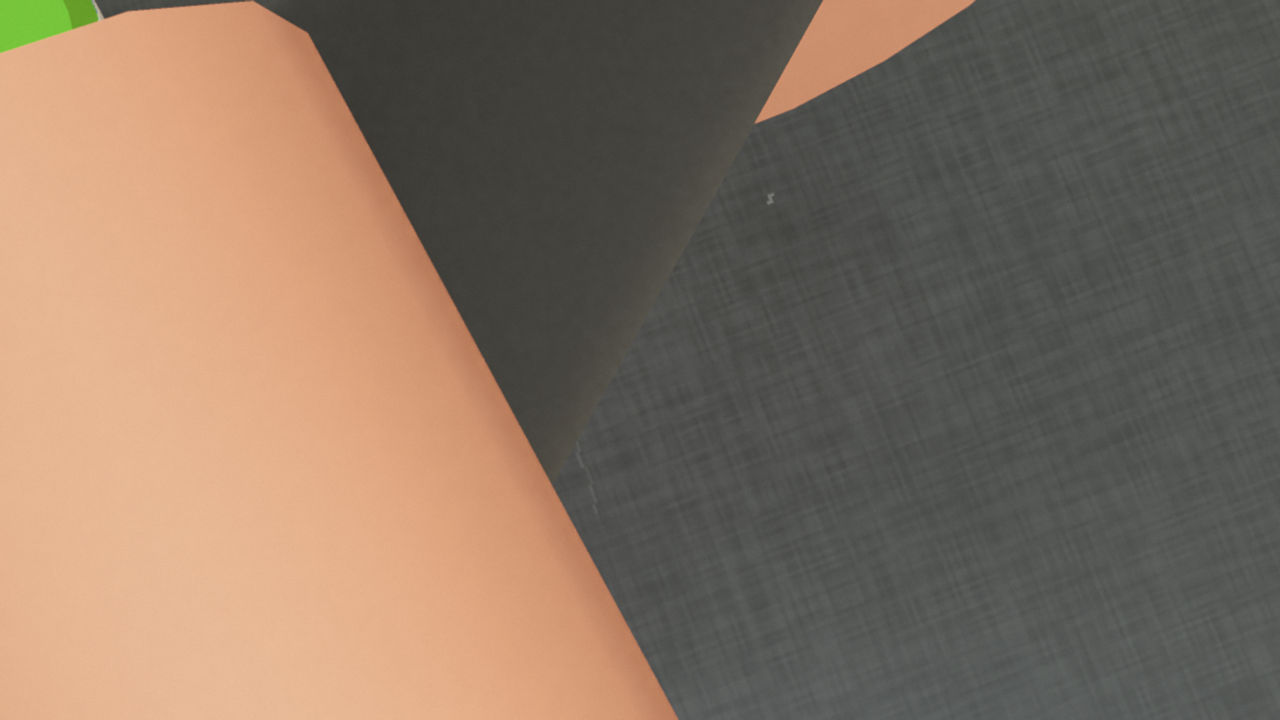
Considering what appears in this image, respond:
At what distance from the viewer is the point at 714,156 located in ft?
1.101

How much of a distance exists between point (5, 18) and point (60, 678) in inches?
11.48

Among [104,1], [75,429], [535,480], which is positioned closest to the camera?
[75,429]

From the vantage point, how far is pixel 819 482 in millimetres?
614

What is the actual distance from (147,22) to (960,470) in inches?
15.16

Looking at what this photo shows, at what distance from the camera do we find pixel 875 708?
1.987 ft

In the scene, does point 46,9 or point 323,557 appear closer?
point 323,557

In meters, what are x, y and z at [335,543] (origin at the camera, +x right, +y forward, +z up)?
(-0.023, 0.235, -0.014)

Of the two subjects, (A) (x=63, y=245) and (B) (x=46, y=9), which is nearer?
(A) (x=63, y=245)

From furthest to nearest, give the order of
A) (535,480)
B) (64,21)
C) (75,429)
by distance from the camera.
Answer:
1. (64,21)
2. (535,480)
3. (75,429)

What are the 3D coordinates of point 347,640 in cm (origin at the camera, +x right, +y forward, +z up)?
(-2.1, 23.2, -2.1)

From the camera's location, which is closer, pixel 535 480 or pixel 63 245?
pixel 63 245

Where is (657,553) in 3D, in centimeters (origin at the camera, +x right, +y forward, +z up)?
(0.3, 61.1, -3.7)

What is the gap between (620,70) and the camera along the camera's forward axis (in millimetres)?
313

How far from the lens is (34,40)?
503mm

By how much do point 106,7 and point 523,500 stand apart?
401 mm

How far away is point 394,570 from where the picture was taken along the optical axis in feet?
0.773

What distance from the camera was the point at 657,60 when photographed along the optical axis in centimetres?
32.0

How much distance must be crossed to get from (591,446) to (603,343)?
316mm

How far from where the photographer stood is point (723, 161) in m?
0.341

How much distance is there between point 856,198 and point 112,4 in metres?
0.153

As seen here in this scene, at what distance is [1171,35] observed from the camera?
0.631 metres

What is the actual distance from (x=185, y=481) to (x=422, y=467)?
20 millimetres
